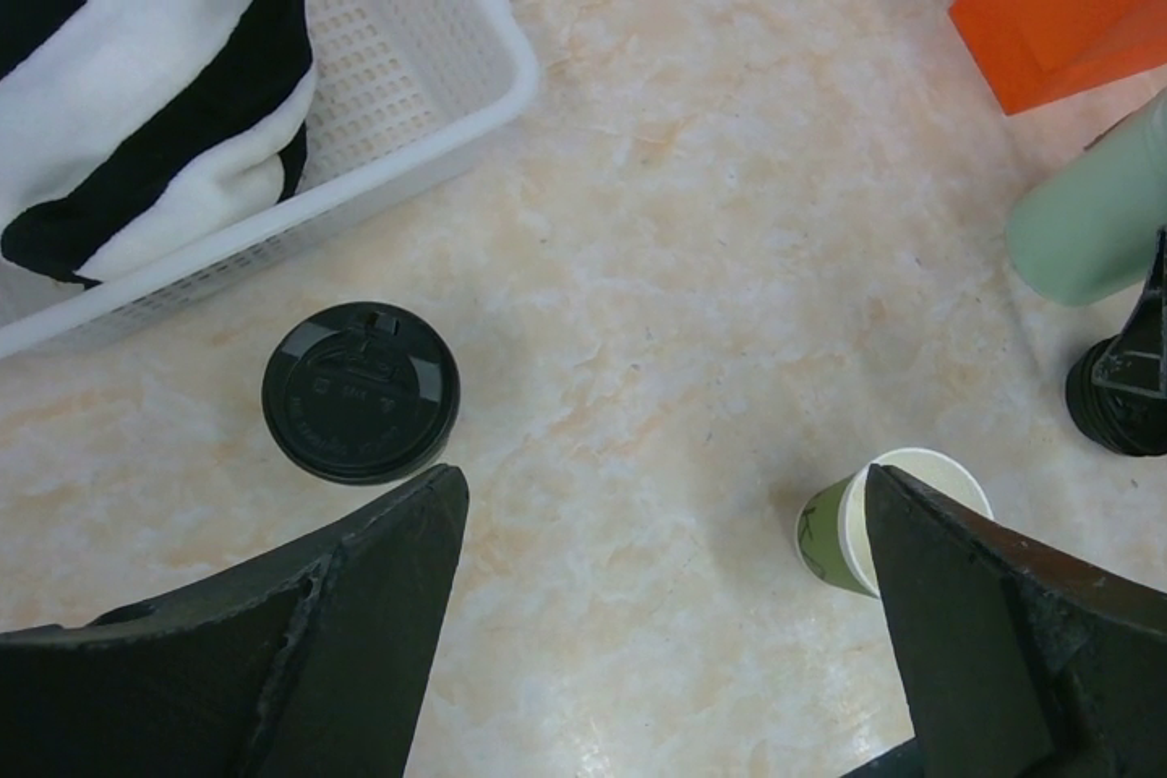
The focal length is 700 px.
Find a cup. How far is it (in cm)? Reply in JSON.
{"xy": [830, 542], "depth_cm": 39.4}
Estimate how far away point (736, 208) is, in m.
0.526
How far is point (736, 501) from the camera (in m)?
0.471
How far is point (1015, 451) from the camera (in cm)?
52.0
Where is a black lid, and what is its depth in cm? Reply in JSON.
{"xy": [362, 380], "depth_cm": 33.1}
